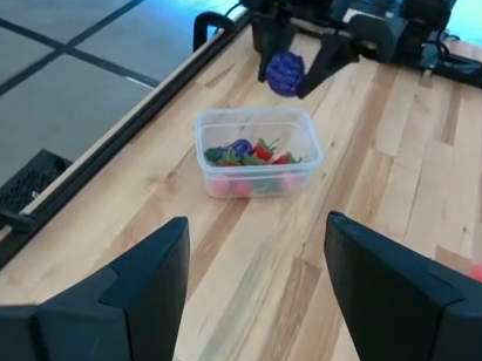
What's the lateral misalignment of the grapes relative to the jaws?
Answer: Right: 2.5 inches
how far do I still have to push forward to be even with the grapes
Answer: Around 14.0 inches
